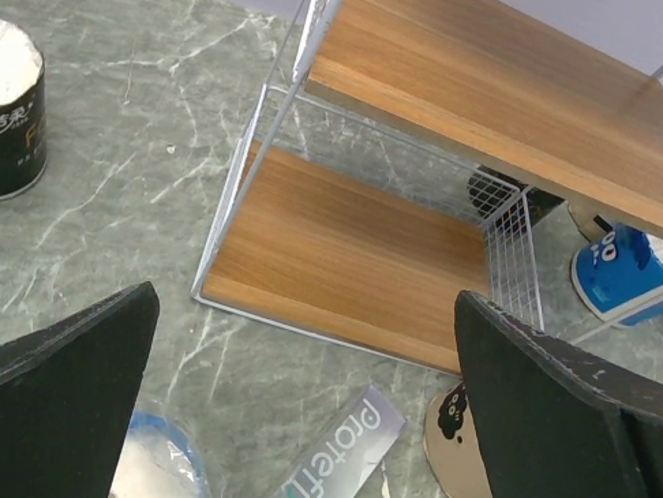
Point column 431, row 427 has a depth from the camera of 45.8 centimetres.
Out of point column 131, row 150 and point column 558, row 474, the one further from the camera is point column 131, row 150.
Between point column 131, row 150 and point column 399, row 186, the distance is 29.7 centimetres.
